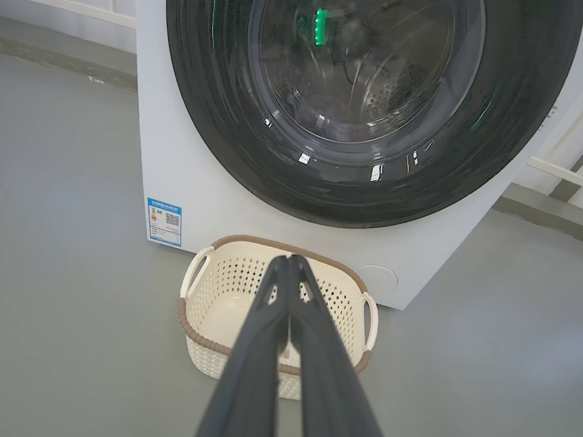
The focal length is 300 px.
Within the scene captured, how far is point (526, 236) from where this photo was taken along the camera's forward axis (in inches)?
43.05

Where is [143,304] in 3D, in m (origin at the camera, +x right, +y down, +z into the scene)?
(-0.251, 0.148, 0.510)

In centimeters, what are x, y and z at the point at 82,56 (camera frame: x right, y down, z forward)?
(-67.9, -52.6, 94.0)

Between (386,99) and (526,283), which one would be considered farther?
(526,283)

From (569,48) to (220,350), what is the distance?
0.50 metres

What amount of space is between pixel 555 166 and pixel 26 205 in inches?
67.20

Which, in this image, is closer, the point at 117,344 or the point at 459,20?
the point at 459,20

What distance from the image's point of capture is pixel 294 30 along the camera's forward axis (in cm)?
36.3

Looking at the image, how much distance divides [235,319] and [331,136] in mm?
349

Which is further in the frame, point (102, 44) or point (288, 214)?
point (102, 44)

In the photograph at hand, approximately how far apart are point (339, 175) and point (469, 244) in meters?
0.72

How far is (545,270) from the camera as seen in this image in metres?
0.94

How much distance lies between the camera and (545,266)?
0.96 metres

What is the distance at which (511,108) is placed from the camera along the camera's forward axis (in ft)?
1.08

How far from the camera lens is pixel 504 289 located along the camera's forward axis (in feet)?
2.65

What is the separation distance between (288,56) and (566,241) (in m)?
1.38

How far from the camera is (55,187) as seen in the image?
625 mm

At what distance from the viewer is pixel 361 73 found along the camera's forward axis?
381 millimetres

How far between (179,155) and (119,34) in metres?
0.85

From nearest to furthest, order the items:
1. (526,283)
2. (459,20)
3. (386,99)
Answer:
(459,20)
(386,99)
(526,283)

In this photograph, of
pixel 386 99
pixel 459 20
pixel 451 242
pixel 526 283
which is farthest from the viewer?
pixel 526 283

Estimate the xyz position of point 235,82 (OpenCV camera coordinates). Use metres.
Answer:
(-0.071, -0.174, 0.376)

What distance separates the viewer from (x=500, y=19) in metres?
0.29
